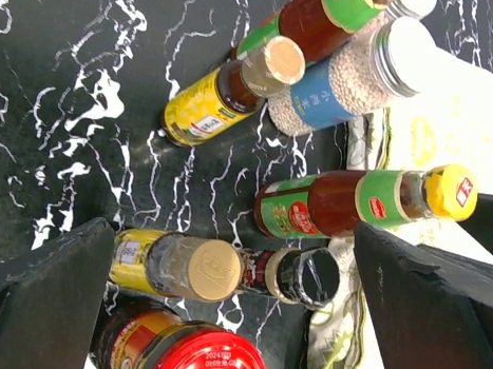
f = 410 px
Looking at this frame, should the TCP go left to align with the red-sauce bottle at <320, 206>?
nope

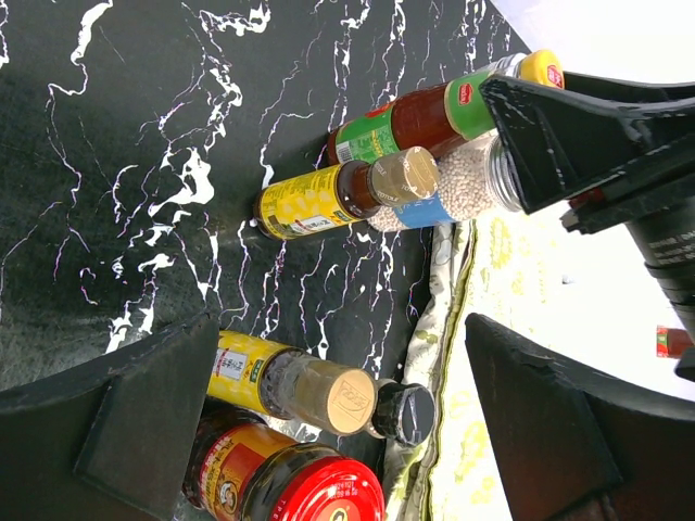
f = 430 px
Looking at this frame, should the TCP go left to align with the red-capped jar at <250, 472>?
yep

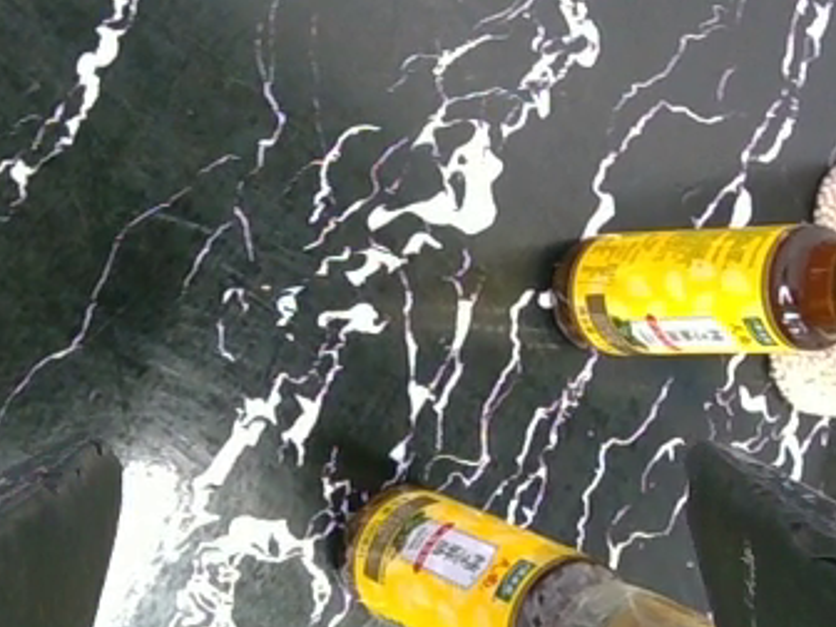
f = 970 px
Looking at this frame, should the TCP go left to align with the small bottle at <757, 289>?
nope

